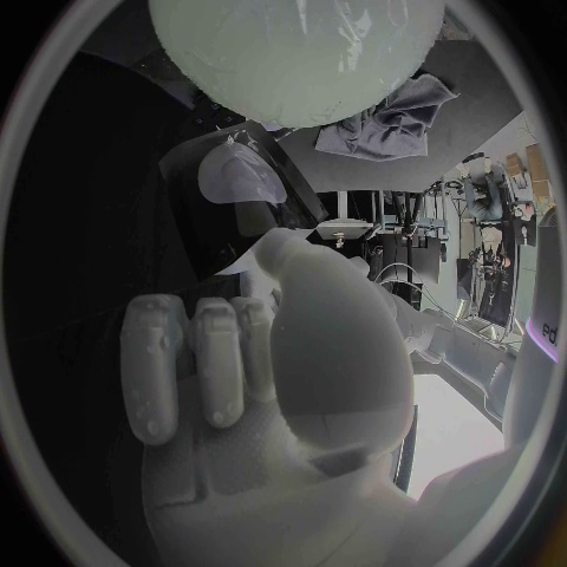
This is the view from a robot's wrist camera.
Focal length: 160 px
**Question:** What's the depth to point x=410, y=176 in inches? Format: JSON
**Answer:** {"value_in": 15}

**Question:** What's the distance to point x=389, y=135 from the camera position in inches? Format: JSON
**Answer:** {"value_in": 9}

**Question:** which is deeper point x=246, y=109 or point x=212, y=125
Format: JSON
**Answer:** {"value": "point x=212, y=125"}

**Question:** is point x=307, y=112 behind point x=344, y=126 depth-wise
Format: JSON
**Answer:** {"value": false}

